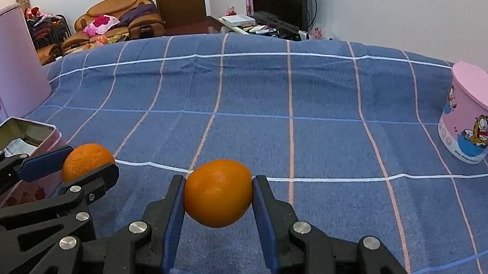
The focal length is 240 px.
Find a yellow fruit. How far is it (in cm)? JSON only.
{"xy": [217, 191], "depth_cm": 10.5}
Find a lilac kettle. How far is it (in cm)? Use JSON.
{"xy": [15, 76], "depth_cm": 32.2}
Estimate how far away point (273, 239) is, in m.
0.071
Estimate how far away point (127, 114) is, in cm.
30.0
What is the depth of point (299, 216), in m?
0.157
